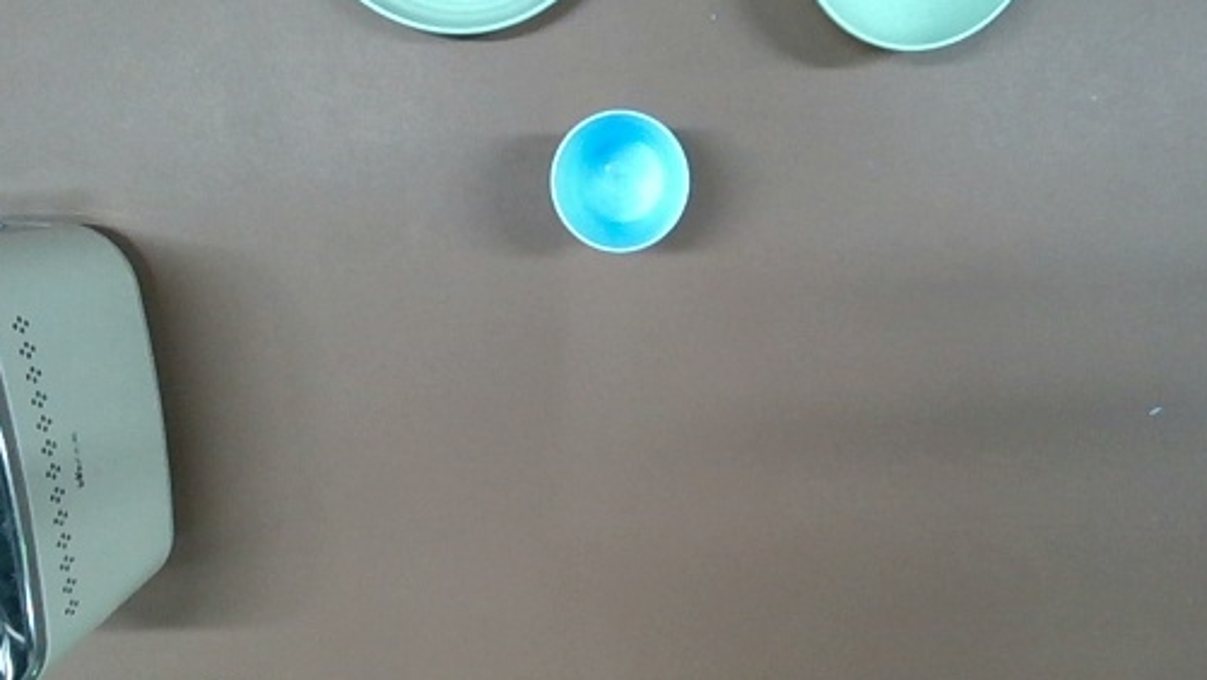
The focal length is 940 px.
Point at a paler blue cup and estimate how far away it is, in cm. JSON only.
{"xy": [620, 177], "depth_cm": 57.9}
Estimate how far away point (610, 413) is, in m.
0.63
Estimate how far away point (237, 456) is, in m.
0.65
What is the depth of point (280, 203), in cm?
60.6
